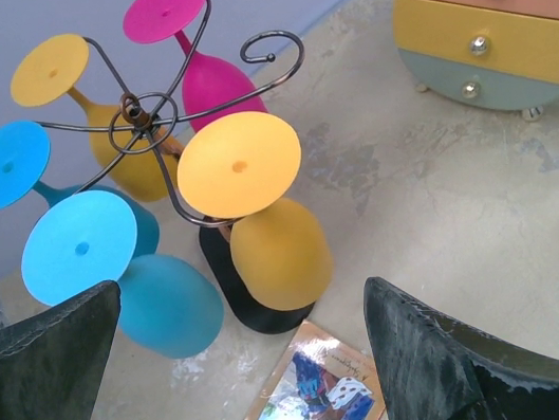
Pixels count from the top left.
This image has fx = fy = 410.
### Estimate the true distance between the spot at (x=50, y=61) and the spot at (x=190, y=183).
20.0 cm

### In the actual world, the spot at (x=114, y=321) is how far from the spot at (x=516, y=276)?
49.0 cm

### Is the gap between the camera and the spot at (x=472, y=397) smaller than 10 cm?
Yes

